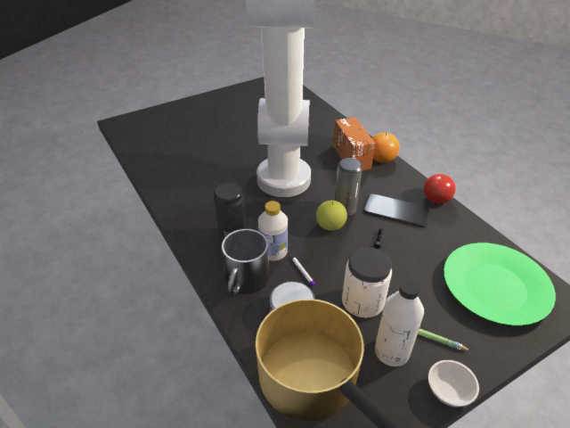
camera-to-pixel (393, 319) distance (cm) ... 76.1
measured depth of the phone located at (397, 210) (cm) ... 112.6
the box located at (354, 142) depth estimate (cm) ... 120.6
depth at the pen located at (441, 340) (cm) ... 86.7
